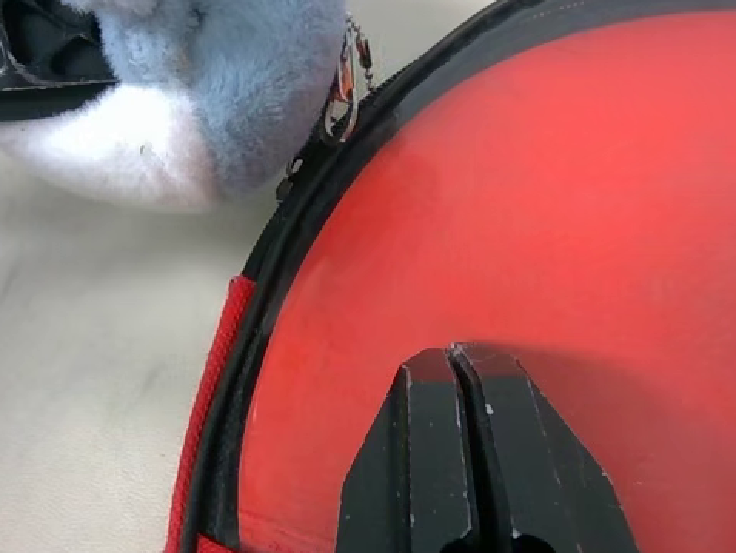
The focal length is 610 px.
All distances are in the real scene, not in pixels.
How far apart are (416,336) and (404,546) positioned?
2.14 inches

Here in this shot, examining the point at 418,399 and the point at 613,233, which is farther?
the point at 613,233

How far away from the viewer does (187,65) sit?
10.7cm

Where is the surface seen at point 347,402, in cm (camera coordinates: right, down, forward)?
(-0.4, 2.3, 10.9)

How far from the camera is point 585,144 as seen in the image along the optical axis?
0.382 feet

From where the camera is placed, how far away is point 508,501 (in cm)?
6.2

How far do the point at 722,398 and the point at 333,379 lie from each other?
64mm

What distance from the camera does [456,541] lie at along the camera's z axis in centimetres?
5.9

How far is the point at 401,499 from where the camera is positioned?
2.52 inches

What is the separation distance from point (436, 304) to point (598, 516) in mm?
57

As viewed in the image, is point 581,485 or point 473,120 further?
point 473,120

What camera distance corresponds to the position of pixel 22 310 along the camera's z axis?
0.495 ft

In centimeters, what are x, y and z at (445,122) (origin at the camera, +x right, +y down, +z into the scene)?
(1.7, -3.3, 13.2)

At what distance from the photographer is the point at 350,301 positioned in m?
0.119

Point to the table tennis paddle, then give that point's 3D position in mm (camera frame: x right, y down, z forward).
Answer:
(618,197), at (45, -14, 109)

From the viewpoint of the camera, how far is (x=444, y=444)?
0.069m

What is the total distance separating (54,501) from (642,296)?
12.1cm

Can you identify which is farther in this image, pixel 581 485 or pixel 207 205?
pixel 207 205

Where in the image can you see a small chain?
[341,91]
